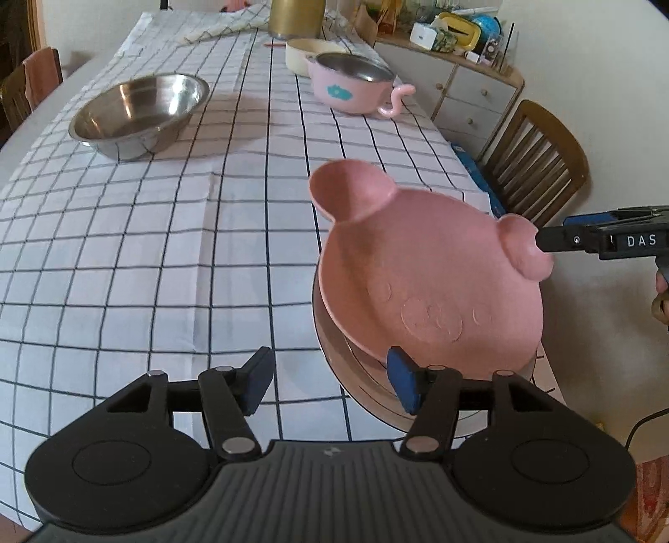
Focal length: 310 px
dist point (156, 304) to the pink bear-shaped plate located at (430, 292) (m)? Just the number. 0.227
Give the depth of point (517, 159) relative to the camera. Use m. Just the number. 0.956
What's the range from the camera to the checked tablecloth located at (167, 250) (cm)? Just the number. 25.4
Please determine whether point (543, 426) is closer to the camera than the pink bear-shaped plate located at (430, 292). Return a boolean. True
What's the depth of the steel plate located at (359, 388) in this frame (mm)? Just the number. 186
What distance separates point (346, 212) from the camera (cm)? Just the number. 25.4
